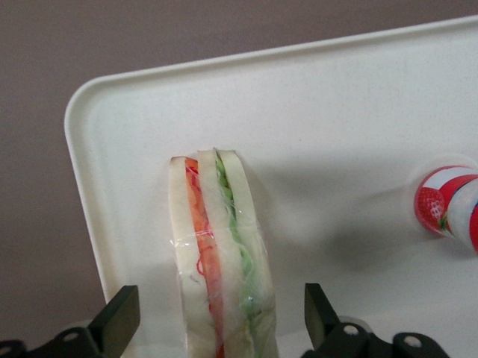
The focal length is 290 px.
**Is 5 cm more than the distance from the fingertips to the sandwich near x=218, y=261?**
Yes

